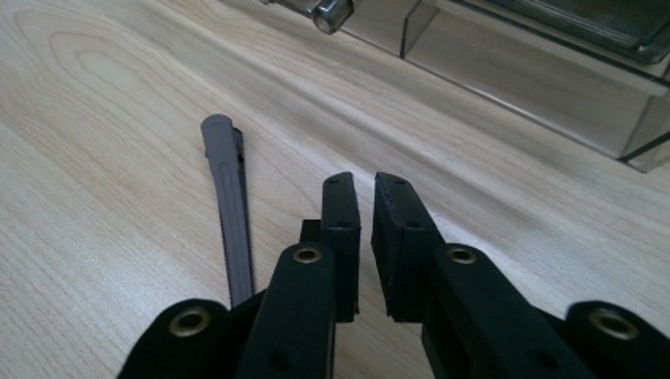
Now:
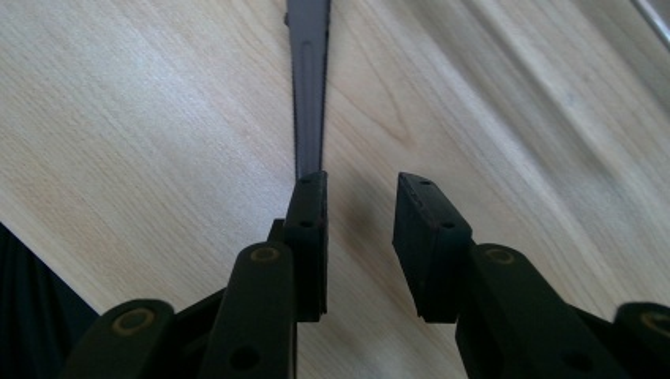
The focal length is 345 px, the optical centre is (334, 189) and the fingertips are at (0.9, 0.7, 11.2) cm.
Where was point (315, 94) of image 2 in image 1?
[236, 202]
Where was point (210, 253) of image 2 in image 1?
out of view
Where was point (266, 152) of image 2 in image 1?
[197, 265]
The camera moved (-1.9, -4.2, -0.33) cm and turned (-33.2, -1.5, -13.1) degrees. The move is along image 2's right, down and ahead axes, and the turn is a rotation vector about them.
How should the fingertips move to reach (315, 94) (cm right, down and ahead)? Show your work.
In image 1: (236, 202)
Lens distortion: small
With the camera's turn undone = (236, 202) rotated by (33.2, 1.5, 13.1) degrees = (254, -44)
Disparity in y = -44 - 94 = -138 px
Pixels from centre = -44 - 189 = -233 px
Depth = (focal length * move down - pixels from centre * move ahead) / disparity = (345 * (-4.2) - (-233) * (-0.33)) / (-138) = (-1449 - 76.89) / (-138) = -1525.89 / (-138) = 11.1 cm
Right of the camera = (x - centre x) * depth / focal length = (315 - 334) * 11.1 / 345 = -0.6 cm
Down from the camera = (y - centre y) * depth / focal length = (94 - 189) * 11.1 / 345 = -3.1 cm
Offset = (right, down, depth) - fingertips = (-0.6, -3.1, 11.1) - (0.9, 0.7, 11.2) = (-1.5, -3.8, -0.1) cm
Between the fingers? no
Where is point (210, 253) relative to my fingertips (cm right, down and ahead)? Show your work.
In image 1: out of view, so can't triangulate
Estimated depth: about 12.8 cm
Right of the camera = (x - centre x) * depth / focal length = (210 - 334) * 12.8 / 345 = -4.6 cm
Down from the camera = (y - centre y) * depth / focal length = (253 - 189) * 12.8 / 345 = 2.4 cm
Offset = (right, down, depth) - fingertips = (-4.6, 2.4, 12.8) - (0.9, 0.7, 11.2) = (-5.5, 1.7, 1.6) cm
Between the fingers? no
